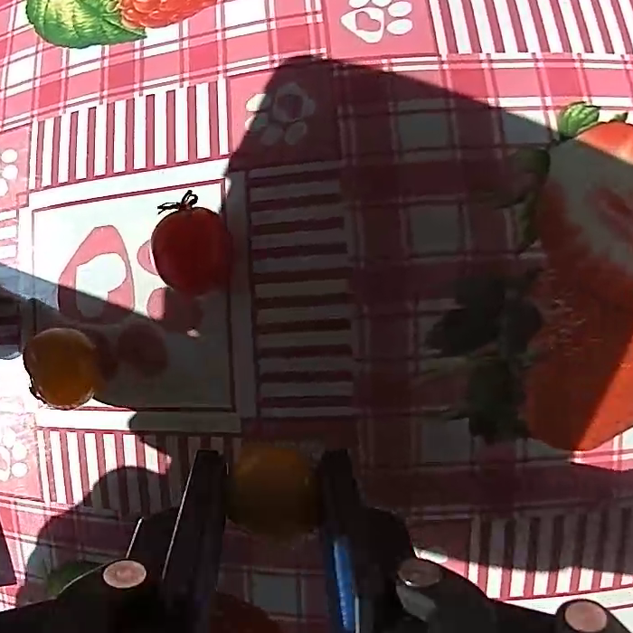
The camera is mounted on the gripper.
Operator: If the cherry tomato seen at 188,243 were picked up and set down at the yellow-orange tomato seen at 62,361, which way would it have moved across the image: left or right?
Robot: left
Operator: Down or up in the picture: which way must the orange fruit seen at 273,496 go to end up at the cherry tomato seen at 188,243?
Robot: up
Operator: To reach the yellow-orange tomato seen at 62,361, which way would the orange fruit seen at 273,496 need to slide across the image, right or left?
Robot: left
Operator: Hey, can you tell me if the cherry tomato seen at 188,243 is narrower than 0.8 centimeters? (yes/no)
Robot: No.
